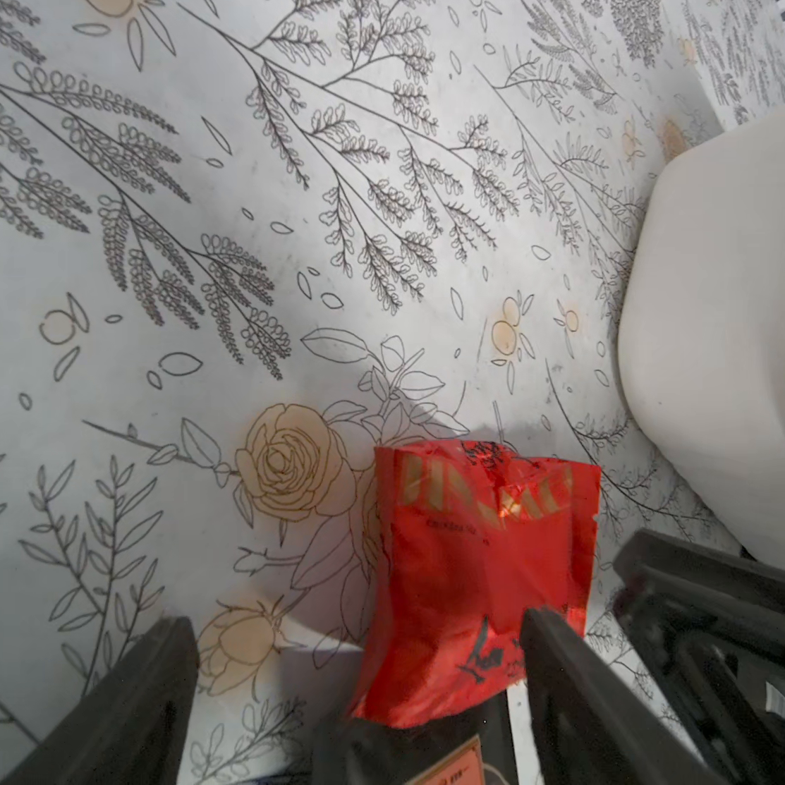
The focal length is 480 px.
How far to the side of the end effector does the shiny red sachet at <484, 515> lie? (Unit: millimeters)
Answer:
The sideways correction needed to align the end effector with the shiny red sachet at <484, 515> is 33 millimeters to the right.
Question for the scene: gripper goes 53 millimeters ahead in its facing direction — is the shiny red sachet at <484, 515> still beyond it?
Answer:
No
